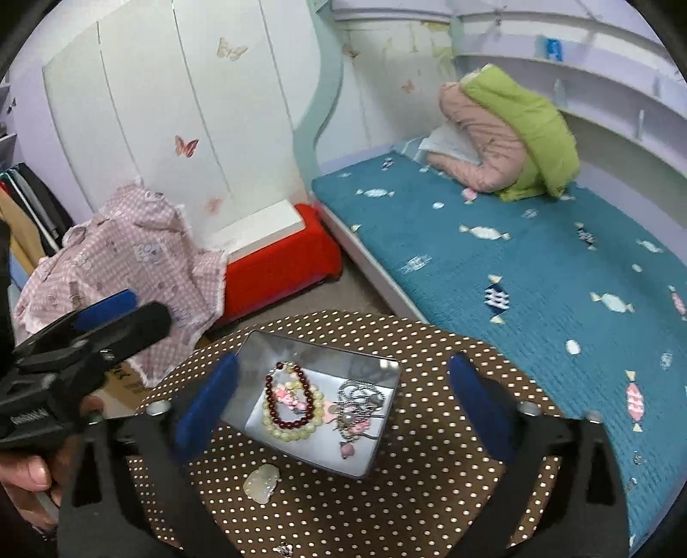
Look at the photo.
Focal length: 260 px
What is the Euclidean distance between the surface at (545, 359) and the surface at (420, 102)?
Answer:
149.3 cm
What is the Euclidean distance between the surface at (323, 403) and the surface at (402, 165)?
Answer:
129.4 cm
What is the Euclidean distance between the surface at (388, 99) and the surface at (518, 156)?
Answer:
81.6 cm
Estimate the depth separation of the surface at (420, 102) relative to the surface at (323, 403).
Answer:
104.3 cm
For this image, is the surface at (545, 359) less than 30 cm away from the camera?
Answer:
No
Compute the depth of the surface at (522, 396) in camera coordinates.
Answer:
19.4 cm
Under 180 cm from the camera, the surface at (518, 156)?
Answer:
Yes
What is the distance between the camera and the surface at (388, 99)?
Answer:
121.7 cm
